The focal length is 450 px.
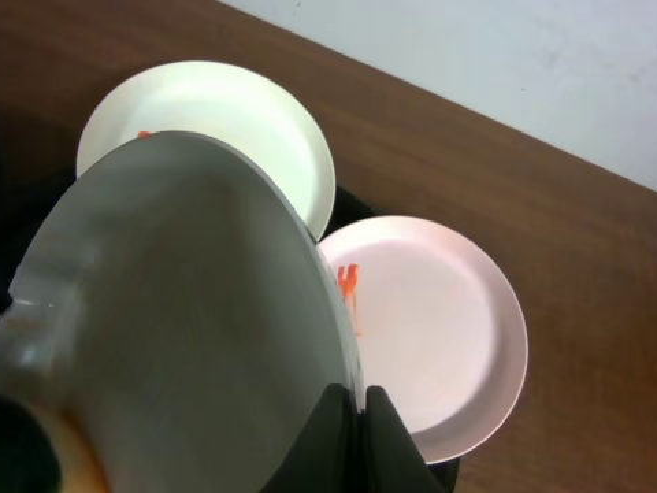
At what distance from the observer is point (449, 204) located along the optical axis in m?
0.453

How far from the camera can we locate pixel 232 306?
125 millimetres

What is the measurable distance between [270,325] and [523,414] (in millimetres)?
326

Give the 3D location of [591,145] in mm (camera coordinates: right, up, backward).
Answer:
(332, 127, -538)

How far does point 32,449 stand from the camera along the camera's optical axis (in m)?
0.145

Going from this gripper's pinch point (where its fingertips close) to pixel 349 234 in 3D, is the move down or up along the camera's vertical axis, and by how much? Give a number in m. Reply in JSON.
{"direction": "up", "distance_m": 0.044}

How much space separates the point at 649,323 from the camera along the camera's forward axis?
45.4 cm

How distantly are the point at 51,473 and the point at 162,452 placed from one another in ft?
0.121

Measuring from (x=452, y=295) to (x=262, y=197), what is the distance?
290 millimetres

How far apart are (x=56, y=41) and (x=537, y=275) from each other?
0.507m

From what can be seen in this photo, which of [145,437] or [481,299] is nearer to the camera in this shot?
[145,437]

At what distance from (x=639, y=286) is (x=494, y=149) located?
224 millimetres

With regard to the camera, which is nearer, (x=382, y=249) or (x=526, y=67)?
(x=382, y=249)

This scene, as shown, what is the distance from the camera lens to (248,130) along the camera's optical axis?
0.385 metres

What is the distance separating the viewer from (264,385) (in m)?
0.123

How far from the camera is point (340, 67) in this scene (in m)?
0.506

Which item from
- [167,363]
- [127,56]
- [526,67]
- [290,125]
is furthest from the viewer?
[526,67]

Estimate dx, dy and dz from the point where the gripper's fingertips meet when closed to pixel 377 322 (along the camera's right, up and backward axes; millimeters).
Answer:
(34, -26, -258)

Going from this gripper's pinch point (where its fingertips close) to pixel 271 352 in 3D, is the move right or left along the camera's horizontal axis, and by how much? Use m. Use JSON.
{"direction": "left", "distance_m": 0.020}

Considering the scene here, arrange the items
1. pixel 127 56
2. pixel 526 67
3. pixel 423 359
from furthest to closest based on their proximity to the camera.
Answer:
1. pixel 526 67
2. pixel 127 56
3. pixel 423 359

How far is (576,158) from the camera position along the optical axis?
0.555m

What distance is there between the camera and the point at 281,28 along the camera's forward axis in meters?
0.511

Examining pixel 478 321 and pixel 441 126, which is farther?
pixel 441 126

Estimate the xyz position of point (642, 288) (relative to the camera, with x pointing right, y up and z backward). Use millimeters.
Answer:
(353, -47, -476)

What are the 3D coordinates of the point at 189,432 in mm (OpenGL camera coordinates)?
(-42, -56, -136)

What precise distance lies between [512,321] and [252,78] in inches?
11.61

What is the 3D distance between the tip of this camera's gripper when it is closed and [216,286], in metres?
0.054
